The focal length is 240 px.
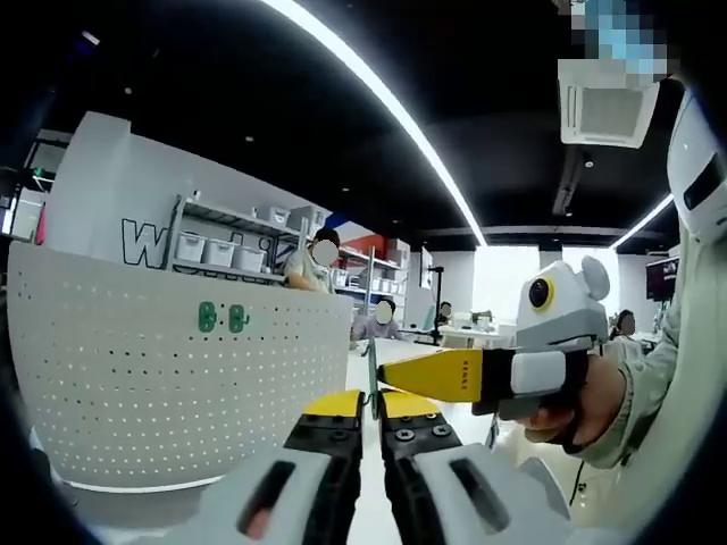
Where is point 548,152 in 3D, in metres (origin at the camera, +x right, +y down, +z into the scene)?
(2.198, -1.522, 2.008)

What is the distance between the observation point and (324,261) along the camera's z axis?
1.897 m

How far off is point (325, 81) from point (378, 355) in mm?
2239

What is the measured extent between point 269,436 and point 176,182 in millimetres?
2830

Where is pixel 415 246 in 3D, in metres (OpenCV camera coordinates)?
(1.220, -0.787, 6.039)

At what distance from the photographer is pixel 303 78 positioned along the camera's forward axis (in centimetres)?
148.1

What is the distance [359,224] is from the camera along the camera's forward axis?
4892 millimetres

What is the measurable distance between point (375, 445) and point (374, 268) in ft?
13.908

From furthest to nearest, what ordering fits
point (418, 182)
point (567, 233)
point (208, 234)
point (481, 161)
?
point (567, 233) → point (418, 182) → point (481, 161) → point (208, 234)

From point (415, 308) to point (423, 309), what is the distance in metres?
0.202

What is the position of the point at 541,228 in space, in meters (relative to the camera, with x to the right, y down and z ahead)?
(3.713, -1.046, 4.086)

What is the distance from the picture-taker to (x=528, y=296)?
160 mm

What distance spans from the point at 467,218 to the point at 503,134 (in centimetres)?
193.8

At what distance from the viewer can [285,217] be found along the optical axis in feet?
9.158

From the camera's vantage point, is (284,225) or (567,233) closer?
(284,225)

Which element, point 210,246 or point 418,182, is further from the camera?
point 418,182

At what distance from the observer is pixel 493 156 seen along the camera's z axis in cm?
244.5

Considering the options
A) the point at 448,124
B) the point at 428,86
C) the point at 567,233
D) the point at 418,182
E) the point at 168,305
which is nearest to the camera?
the point at 168,305

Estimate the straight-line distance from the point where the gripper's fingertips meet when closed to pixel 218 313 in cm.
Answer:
28.1

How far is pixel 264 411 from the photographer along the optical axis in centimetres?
36.0

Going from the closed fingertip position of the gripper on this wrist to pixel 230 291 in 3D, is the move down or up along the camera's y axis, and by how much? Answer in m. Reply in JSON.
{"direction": "up", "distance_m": 0.030}

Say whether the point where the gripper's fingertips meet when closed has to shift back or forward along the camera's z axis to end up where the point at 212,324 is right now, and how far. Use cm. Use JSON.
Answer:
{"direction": "forward", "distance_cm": 17.1}

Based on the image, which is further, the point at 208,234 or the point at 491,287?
the point at 491,287

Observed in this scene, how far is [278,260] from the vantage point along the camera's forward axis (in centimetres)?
323.9

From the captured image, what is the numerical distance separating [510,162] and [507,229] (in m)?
2.446

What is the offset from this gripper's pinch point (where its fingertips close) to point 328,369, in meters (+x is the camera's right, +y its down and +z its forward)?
(-0.084, 0.155, 0.383)

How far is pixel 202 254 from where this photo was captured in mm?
1913
